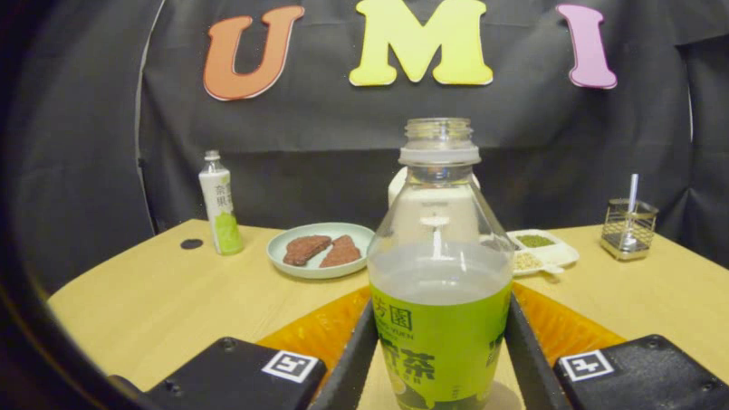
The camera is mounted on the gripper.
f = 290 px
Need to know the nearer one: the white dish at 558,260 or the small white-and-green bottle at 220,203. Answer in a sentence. It's the white dish.
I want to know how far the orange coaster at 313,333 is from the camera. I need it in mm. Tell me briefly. Looks like 108 mm.
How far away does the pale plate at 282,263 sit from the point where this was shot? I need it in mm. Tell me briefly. Depth: 426 mm.
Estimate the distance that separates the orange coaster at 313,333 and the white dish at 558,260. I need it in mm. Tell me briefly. Roughly 416 mm.
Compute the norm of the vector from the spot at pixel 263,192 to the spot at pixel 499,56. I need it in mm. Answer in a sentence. They're about 682 mm apart.
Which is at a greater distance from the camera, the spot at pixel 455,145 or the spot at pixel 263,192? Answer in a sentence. The more distant is the spot at pixel 263,192.
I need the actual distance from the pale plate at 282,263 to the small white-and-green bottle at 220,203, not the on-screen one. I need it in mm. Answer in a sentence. I get 178 mm.
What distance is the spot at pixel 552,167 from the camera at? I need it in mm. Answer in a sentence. I'd say 577 mm.
